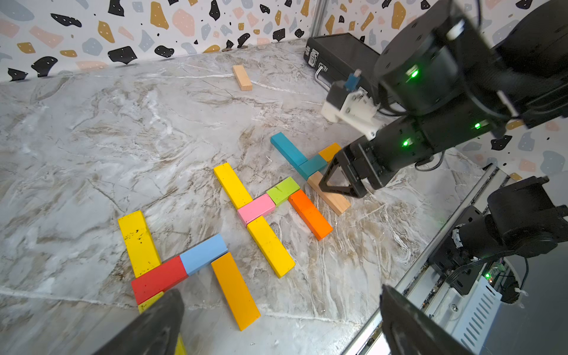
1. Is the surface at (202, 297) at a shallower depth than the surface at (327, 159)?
Yes.
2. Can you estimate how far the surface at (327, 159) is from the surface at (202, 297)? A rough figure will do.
32 centimeters.
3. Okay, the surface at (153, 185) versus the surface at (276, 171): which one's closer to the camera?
The surface at (153, 185).
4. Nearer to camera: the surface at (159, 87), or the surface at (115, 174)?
The surface at (115, 174).
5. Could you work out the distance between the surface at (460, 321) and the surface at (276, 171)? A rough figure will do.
38 centimeters.
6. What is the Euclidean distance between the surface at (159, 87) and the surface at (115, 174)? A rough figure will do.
24 centimeters.
